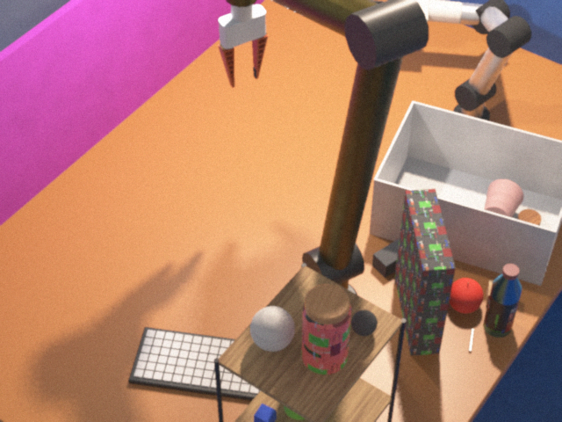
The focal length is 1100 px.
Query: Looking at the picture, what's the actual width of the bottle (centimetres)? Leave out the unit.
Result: 6
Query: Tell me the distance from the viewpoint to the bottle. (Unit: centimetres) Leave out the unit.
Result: 212
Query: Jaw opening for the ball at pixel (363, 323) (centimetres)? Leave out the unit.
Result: 4
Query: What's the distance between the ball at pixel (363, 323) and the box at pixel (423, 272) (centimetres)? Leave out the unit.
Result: 37
